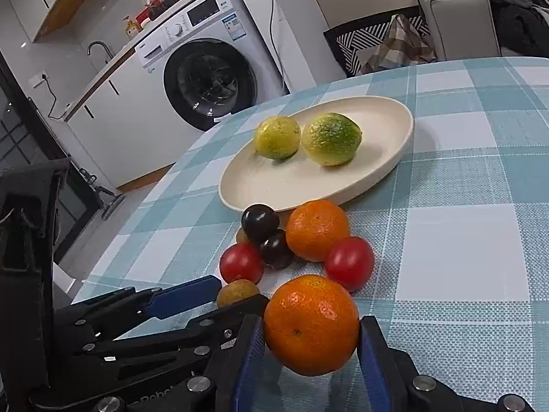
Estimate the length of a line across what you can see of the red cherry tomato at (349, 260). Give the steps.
True size ≈ 2.6 cm
Opposite edges: (331, 249), (370, 274)
Apparent size = √((370 - 331)² + (274 - 249)²) = 46 px
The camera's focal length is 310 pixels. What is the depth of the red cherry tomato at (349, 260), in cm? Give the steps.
Depth = focal length × true size / apparent size = 310 × 2.6 / 46 = 17.5 cm
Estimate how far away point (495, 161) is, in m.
0.20
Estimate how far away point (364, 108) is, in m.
0.31
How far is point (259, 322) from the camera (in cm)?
11.4
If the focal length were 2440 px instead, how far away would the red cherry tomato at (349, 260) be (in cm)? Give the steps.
Depth = focal length × true size / apparent size = 2440 × 2.6 / 46 = 137.9 cm
